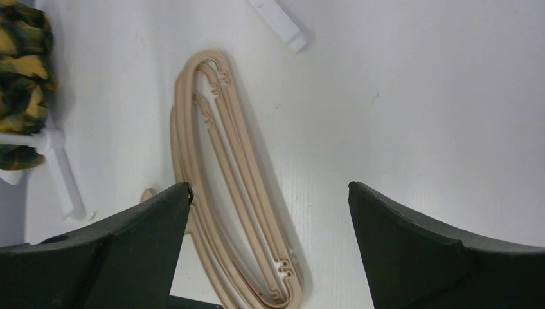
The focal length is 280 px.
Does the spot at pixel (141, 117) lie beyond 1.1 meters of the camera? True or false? false
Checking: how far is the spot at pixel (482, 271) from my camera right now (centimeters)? 5.6
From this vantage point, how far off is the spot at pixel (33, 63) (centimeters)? 54.0
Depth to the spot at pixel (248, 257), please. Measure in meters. 0.418
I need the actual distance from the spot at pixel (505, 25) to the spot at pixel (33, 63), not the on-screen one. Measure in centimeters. 77.0
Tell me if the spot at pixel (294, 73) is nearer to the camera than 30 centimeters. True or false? false
